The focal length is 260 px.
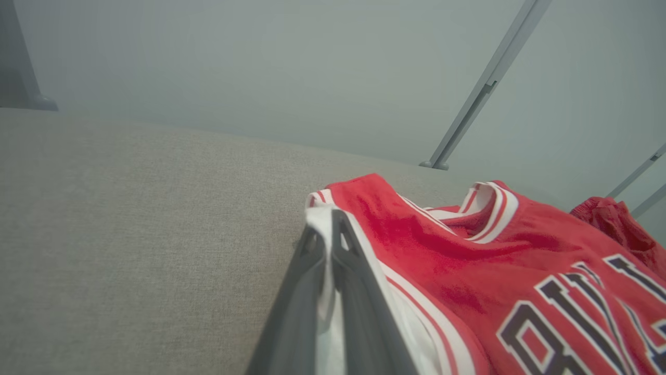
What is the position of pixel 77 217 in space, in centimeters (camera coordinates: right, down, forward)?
(-17.3, 1.2, 16.7)

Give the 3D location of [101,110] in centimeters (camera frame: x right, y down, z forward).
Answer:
(-47.8, -18.6, 51.1)

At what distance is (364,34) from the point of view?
0.517 m

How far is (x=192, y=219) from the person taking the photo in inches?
7.58

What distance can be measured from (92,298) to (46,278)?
0.099 feet

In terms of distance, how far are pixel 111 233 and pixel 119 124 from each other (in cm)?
17.6

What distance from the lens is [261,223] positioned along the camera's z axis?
0.209m

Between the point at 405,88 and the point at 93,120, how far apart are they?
0.582m

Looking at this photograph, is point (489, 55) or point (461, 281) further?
point (489, 55)

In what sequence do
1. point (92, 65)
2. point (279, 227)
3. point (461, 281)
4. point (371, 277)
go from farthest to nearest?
point (92, 65)
point (279, 227)
point (461, 281)
point (371, 277)

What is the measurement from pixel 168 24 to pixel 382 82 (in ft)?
1.437

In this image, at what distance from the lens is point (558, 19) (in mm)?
561

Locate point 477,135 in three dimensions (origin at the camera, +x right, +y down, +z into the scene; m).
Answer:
(0.433, -0.190, 0.751)

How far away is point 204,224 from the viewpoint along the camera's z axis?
0.193 m

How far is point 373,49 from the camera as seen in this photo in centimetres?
53.8

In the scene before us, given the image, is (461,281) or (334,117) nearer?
(461,281)

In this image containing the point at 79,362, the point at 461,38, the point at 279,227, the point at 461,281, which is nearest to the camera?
the point at 79,362

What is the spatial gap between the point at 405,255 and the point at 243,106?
1.709 feet

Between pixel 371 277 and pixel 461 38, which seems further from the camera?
pixel 461 38

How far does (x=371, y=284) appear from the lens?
0.226ft

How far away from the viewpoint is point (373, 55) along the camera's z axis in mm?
547

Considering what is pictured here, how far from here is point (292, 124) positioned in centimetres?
61.6

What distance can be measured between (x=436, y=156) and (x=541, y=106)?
324 millimetres
